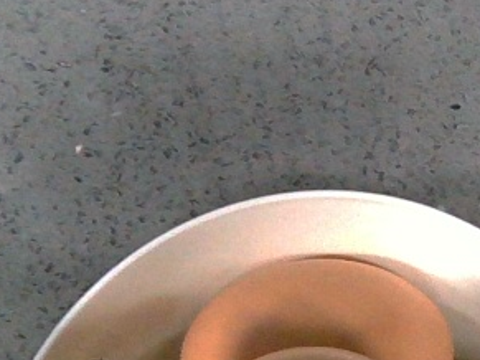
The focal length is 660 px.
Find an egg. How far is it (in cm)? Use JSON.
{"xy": [340, 303], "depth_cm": 12.5}
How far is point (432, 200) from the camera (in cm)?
18.1
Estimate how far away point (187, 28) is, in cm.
20.6
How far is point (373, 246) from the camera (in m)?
0.133
